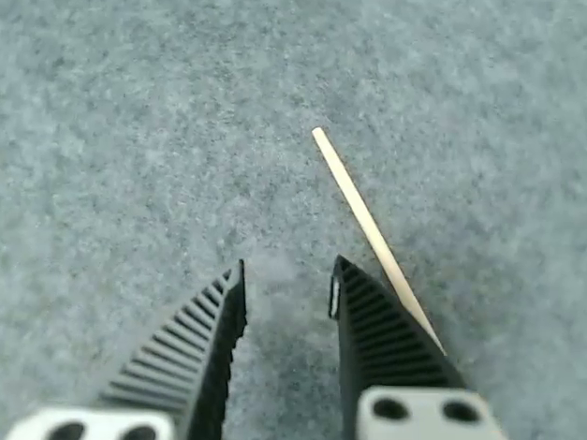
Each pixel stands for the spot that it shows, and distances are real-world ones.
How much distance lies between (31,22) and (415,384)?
0.20 metres

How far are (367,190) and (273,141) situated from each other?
4.3 cm

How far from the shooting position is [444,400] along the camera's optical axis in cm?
7.5

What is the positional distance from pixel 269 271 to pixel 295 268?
10 millimetres

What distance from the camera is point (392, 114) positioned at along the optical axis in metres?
0.18

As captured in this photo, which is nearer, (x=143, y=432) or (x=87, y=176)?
(x=143, y=432)

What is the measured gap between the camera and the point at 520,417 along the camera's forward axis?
0.505 ft

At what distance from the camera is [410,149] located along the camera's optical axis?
0.18m

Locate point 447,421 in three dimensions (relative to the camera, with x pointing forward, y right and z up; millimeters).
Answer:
(71, 26, -34)

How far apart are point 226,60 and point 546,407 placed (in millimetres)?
186

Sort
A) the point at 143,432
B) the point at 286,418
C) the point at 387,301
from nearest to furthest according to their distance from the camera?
the point at 143,432, the point at 387,301, the point at 286,418

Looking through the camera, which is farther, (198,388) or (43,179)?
(43,179)

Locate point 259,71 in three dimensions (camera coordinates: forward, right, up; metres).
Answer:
(0.183, -0.015, 0.064)

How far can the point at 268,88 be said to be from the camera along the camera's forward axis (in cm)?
18.1

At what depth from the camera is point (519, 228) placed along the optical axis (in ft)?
0.57

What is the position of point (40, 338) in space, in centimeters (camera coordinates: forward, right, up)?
(14.6, -8.7, -4.1)

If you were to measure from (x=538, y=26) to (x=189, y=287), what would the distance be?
20.4 centimetres

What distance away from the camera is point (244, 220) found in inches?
6.44

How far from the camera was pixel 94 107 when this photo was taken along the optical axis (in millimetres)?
171

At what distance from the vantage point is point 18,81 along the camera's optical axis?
0.17 metres

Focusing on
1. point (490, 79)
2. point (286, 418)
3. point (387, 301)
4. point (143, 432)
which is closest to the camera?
point (143, 432)

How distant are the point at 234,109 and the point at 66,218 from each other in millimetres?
78

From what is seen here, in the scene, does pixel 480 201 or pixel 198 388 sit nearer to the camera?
pixel 198 388
